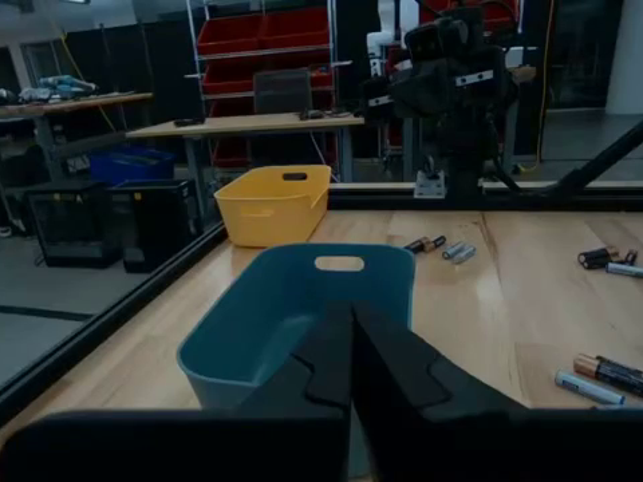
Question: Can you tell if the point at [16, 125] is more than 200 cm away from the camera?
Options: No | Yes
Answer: Yes

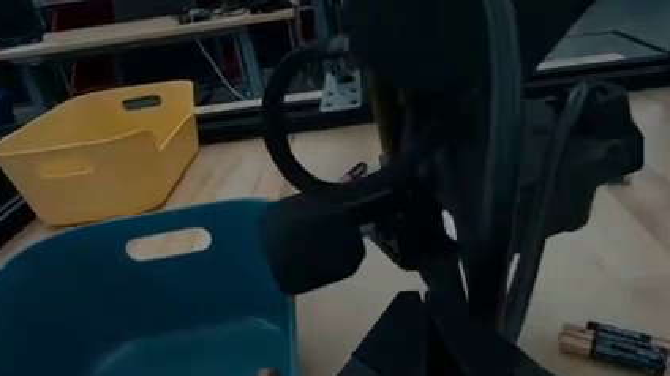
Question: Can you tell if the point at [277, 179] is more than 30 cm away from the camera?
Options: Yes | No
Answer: Yes

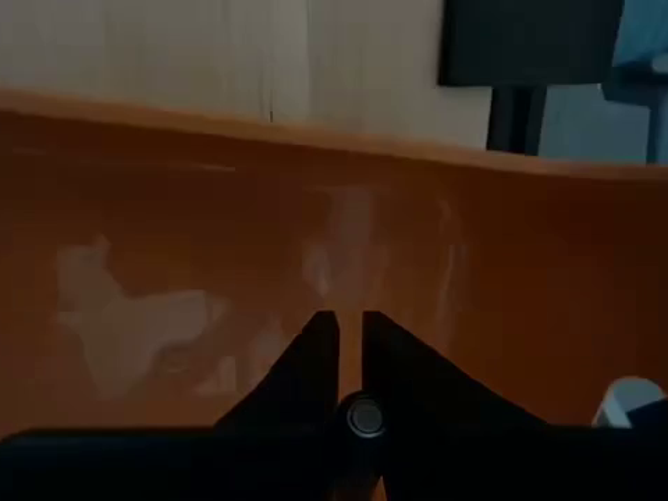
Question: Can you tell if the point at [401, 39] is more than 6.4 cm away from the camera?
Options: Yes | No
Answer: Yes

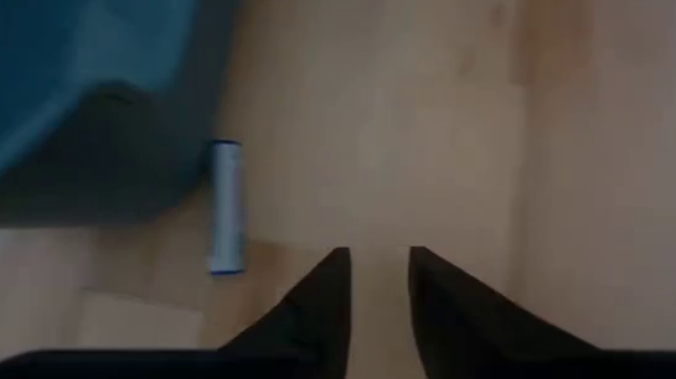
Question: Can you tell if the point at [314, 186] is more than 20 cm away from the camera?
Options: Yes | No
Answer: No

